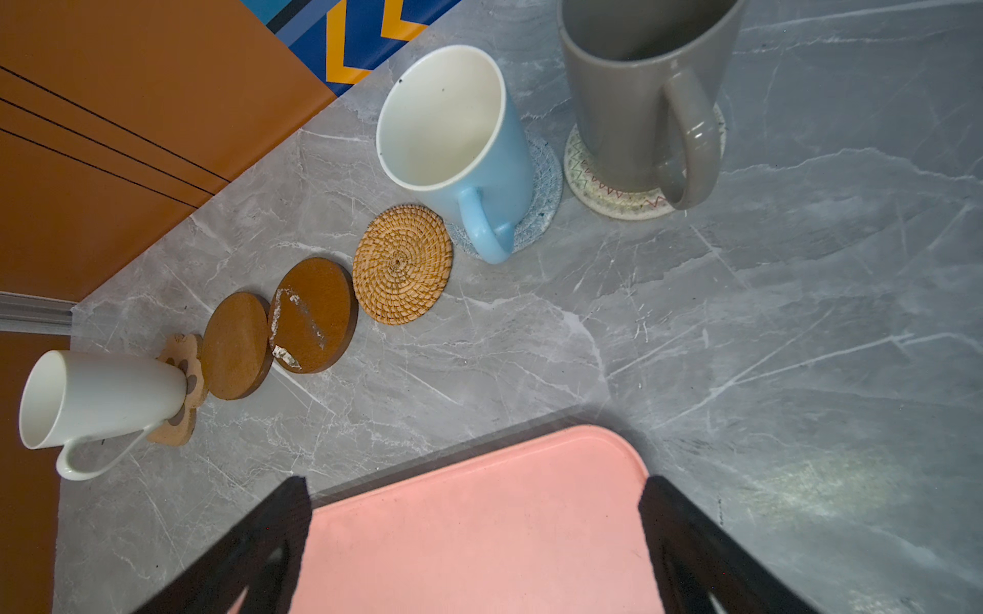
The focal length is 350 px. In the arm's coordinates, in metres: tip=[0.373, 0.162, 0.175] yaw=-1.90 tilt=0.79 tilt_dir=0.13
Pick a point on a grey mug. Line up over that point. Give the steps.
Grey mug: at (663, 71)
Where the gripper would land: (568, 426)
Error right in the picture ~ 0.065 m
Error up in the picture ~ 0.146 m
Picture right, in the arm's axes = (cos(yaw), sin(yaw)) = (cos(-1.90), sin(-1.90)) = (-0.323, -0.946)
Picture up, in the arm's axes = (-sin(yaw), cos(yaw)) = (0.946, -0.323)
Move = error right * picture right + error up * picture up = 0.065 * (-0.323, -0.946) + 0.146 * (0.946, -0.323) = (0.117, -0.109) m
Target = tip + move = (0.373, 0.162) + (0.117, -0.109) = (0.490, 0.053) m
Length of the move = sqrt(0.117**2 + (-0.109)**2) = 0.160 m
Lined up before the move (within 0.02 m)? 0.160 >= 0.02, so no
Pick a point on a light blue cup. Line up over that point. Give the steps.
Light blue cup: at (445, 124)
Where the gripper would land: (568, 426)
Error right in the picture ~ -0.060 m
Error up in the picture ~ 0.188 m
Picture right, in the arm's axes = (cos(yaw), sin(yaw)) = (cos(-1.90), sin(-1.90)) = (-0.323, -0.946)
Picture up, in the arm's axes = (-sin(yaw), cos(yaw)) = (0.946, -0.323)
Move = error right * picture right + error up * picture up = -0.060 * (-0.323, -0.946) + 0.188 * (0.946, -0.323) = (0.197, -0.004) m
Target = tip + move = (0.373, 0.162) + (0.197, -0.004) = (0.570, 0.158) m
Length of the move = sqrt(0.197**2 + (-0.004)**2) = 0.197 m
Lined up before the move (within 0.02 m)? 0.197 >= 0.02, so no
